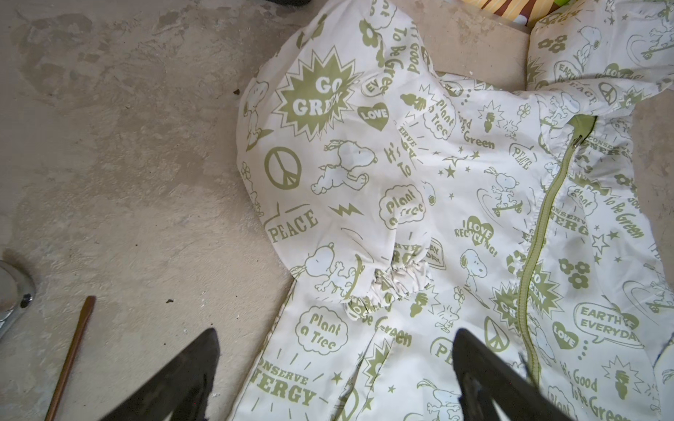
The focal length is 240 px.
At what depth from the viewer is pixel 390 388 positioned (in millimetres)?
234

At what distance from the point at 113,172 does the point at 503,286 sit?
0.40 meters

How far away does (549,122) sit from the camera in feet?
0.97

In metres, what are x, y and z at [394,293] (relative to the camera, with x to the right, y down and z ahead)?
(0.051, 0.069, 0.217)

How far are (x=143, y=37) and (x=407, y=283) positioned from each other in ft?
1.04

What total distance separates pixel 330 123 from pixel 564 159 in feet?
1.11

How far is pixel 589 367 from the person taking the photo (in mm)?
301

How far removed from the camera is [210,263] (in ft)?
0.68

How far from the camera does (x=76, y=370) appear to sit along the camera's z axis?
175 millimetres

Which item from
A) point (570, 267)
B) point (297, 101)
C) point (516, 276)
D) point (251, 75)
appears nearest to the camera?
point (297, 101)

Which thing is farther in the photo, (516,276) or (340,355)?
(516,276)

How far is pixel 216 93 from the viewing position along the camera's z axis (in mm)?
231

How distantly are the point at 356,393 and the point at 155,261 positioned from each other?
0.20m

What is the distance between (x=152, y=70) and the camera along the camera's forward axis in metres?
0.22

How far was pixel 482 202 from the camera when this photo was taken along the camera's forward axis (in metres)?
0.30

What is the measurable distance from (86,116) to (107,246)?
10.3cm

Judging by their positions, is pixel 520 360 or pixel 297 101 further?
pixel 520 360

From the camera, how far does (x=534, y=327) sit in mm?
289

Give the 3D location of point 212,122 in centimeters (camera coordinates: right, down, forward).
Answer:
(-11.6, -7.7, 22.6)

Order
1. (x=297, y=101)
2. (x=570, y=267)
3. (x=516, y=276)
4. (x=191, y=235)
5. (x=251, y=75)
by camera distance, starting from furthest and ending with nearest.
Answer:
(x=570, y=267) → (x=516, y=276) → (x=251, y=75) → (x=191, y=235) → (x=297, y=101)

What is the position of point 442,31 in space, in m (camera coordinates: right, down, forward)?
(0.141, -0.225, 0.324)

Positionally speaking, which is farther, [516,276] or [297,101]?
[516,276]

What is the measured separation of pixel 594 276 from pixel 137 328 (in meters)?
0.50
